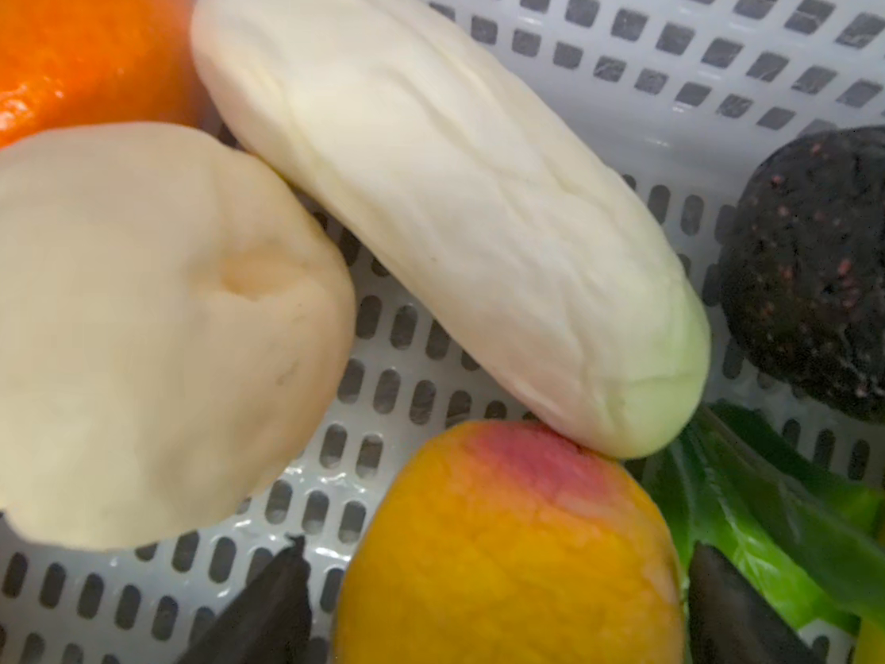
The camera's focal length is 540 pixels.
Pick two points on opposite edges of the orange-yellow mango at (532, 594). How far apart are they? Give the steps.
Real size ~ 5.5 cm
Endpoints: (340, 594), (679, 594)
Size in the image = 679 - 340 = 339 px
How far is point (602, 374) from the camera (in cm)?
9.6
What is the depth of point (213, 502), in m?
0.088
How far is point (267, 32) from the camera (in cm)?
9.8
